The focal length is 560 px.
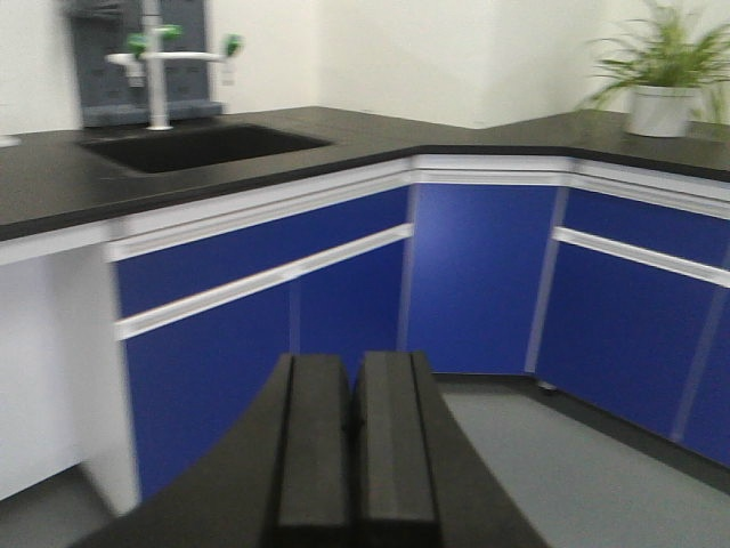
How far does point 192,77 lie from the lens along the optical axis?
1.643 metres

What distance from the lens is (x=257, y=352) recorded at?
1.197m

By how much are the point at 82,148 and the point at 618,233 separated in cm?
124.6

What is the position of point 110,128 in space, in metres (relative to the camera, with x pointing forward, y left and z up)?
(1.462, 0.617, 0.310)

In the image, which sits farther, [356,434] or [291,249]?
[291,249]

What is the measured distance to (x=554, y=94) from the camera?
183.2cm

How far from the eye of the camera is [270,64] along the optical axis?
183.6 cm

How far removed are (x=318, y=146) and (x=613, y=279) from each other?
2.627 feet

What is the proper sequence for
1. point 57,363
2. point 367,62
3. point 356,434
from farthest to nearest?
1. point 367,62
2. point 57,363
3. point 356,434

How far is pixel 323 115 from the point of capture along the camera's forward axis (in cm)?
178.3

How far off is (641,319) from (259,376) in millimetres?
926

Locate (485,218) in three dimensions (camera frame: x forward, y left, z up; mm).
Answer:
(1469, -347, 80)

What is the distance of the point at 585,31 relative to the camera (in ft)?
6.051

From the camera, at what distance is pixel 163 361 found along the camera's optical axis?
1.039 meters

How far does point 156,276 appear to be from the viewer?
986 millimetres

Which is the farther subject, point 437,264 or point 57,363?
point 437,264

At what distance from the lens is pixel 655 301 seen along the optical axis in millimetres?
1357

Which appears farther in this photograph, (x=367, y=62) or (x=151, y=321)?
(x=367, y=62)

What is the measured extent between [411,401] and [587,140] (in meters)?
1.500

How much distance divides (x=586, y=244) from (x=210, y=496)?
149.8 centimetres

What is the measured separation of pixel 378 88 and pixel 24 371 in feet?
4.040

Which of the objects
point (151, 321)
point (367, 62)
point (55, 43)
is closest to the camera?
point (151, 321)

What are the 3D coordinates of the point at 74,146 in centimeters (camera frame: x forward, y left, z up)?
(126.6, 61.2, 22.7)
